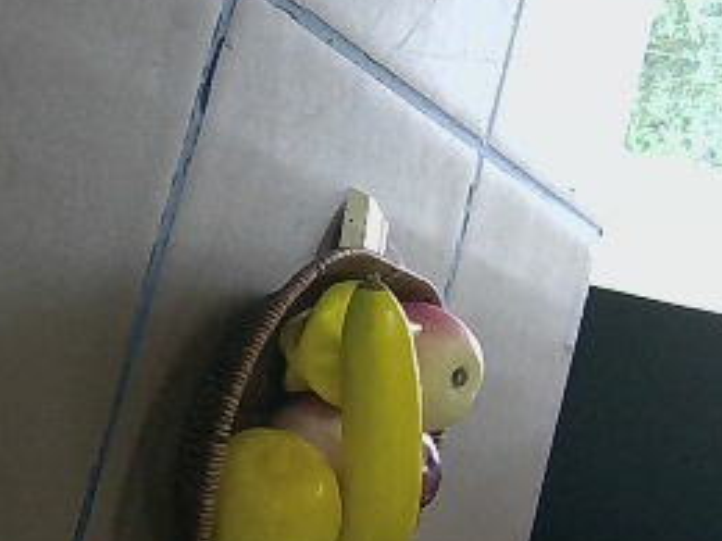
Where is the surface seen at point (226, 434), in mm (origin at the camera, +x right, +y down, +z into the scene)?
(-65, 79, 632)

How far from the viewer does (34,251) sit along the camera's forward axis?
0.539 metres

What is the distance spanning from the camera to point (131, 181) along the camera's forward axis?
592 mm

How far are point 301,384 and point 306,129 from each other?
0.145m

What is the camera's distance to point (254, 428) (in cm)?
69.2

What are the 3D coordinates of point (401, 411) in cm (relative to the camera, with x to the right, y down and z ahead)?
(2.0, 7.2, 67.2)

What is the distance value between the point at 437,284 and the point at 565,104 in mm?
281

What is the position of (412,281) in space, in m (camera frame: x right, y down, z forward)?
(0.032, 0.006, 0.812)

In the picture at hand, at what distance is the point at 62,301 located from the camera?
56.5 cm

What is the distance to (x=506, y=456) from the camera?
3.977ft

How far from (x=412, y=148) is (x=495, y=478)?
1.401 ft

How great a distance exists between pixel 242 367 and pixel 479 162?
40.9cm

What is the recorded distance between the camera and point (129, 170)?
588 mm

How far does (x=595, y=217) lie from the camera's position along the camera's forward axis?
1324 millimetres

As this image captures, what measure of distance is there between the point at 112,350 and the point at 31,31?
0.169 m

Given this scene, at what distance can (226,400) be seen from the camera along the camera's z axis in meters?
0.639

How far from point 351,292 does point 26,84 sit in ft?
0.894

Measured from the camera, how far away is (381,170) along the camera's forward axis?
0.839m

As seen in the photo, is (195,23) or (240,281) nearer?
(195,23)
